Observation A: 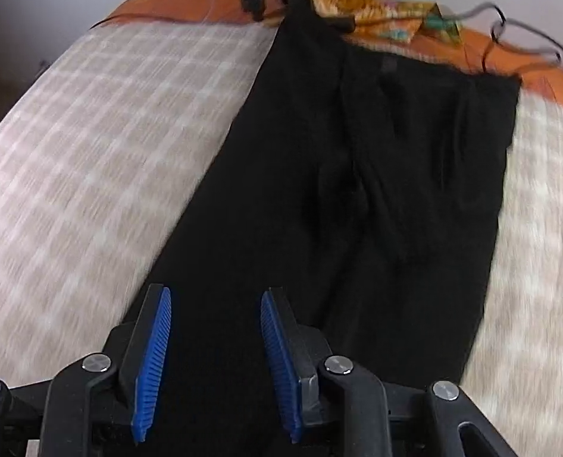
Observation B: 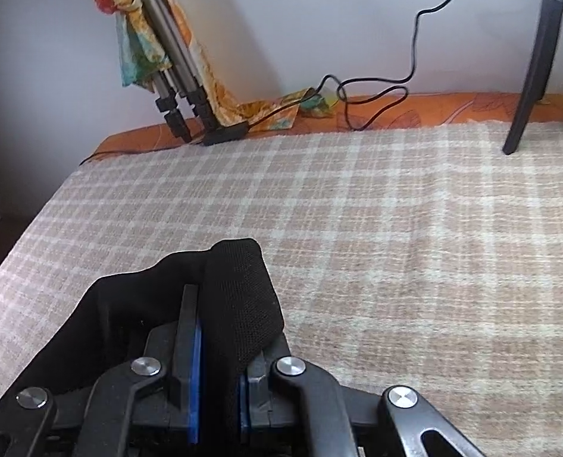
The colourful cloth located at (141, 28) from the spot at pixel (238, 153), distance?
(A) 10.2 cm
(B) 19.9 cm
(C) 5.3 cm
(B)
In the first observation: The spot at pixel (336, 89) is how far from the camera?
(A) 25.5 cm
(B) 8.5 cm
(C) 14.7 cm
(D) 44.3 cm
(A)
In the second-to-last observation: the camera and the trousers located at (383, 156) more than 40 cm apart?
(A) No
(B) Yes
(A)
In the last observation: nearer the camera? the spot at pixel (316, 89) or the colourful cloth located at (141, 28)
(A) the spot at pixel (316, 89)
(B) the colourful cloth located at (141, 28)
(B)
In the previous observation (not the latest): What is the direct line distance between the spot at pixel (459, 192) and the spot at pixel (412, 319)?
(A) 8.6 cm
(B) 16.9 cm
(A)
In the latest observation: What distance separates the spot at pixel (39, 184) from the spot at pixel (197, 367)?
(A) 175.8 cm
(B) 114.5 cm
(B)
